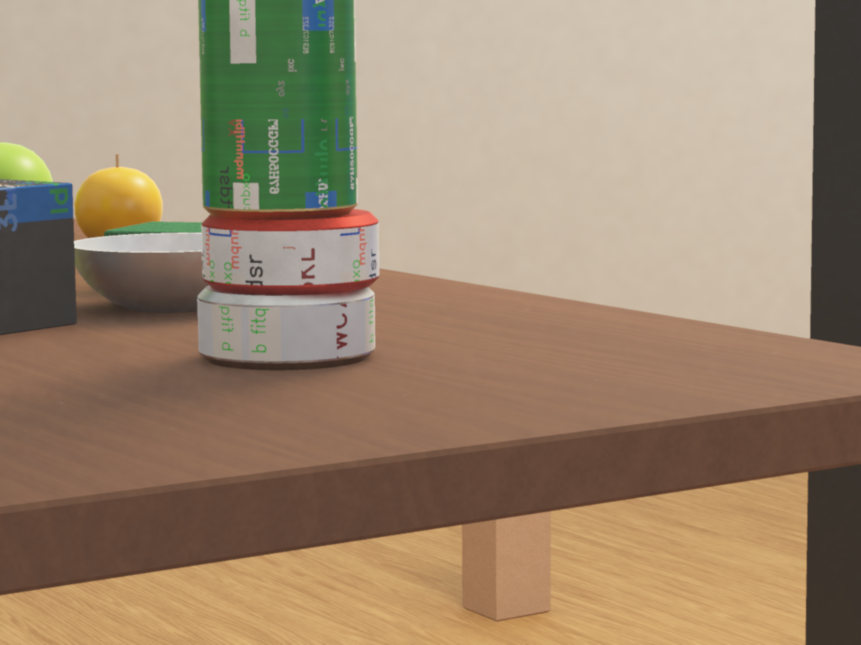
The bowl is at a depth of 1168 mm.
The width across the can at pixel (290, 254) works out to 35 mm.
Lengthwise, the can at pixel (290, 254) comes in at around 83 mm.
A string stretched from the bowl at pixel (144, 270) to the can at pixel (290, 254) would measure 213 mm.
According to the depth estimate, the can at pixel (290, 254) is 976 mm from the camera.
